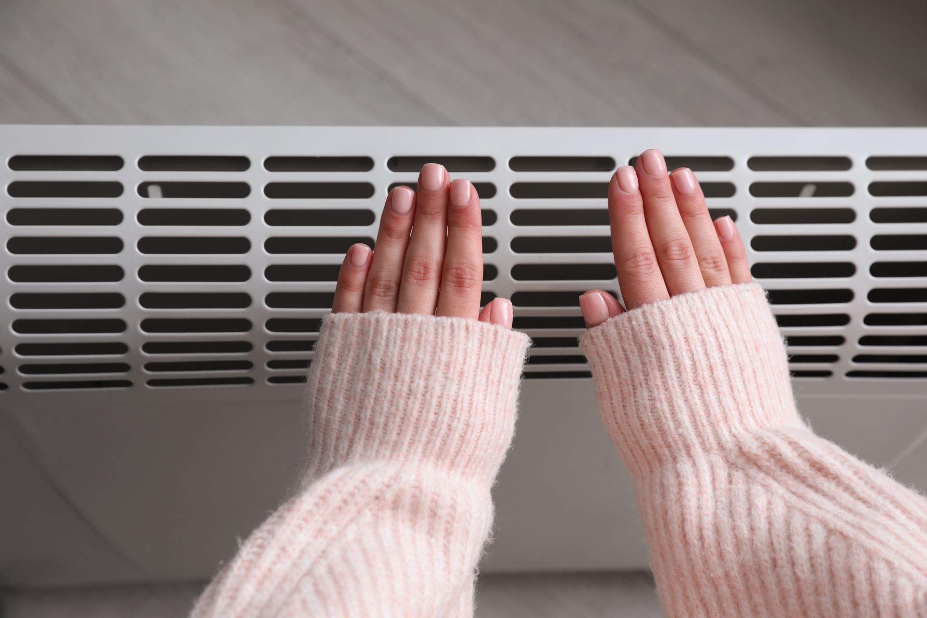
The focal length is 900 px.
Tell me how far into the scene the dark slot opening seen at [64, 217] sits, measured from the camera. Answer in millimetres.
That's 461 mm.
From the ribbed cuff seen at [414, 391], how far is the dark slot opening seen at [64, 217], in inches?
Straight line: 7.9 in.
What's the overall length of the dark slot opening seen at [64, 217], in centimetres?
Best guess, 5.8 cm.
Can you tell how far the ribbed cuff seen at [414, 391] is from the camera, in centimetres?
I'd estimate 43.3 cm.
